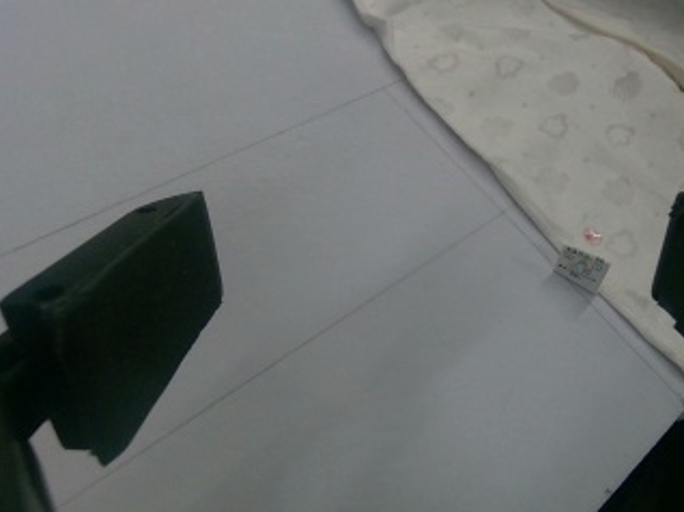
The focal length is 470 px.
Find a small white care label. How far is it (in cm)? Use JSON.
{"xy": [583, 265], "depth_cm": 18.9}
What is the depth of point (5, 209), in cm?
18.1
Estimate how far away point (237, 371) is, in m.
0.164
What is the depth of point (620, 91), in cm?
25.7
